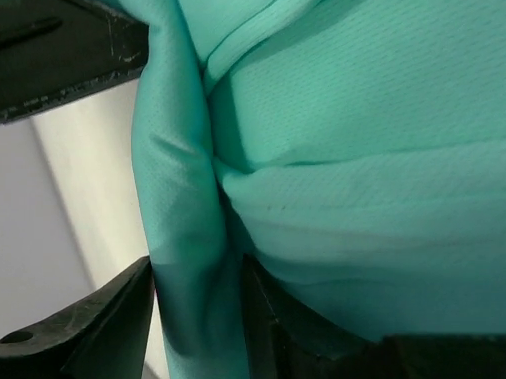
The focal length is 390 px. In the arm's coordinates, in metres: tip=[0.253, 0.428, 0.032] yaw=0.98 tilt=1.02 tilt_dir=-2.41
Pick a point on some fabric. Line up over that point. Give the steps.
Fabric: pixel (350, 111)
Spot straight below the gripper: (231, 252)
Gap right in the picture ≈ 0.039 m
Gap up in the picture ≈ 0.072 m
Picture right, in the arm's axes = (cos(yaw), sin(yaw)) = (cos(0.98), sin(0.98)) = (0.557, 0.830)
Picture up, in the arm's axes = (-sin(yaw), cos(yaw)) = (-0.830, 0.557)
Move = gap right · picture right + gap up · picture up = 0.039 · (0.557, 0.830) + 0.072 · (-0.830, 0.557) = (-0.038, 0.072) m
Goal = tip + move = (0.253, 0.428) + (-0.038, 0.072) = (0.215, 0.500) m
Distance to move = √((-0.038)² + 0.072²) = 0.081 m
Lined up to begin with (within 0.02 m)? 0.081 ≥ 0.02, so no
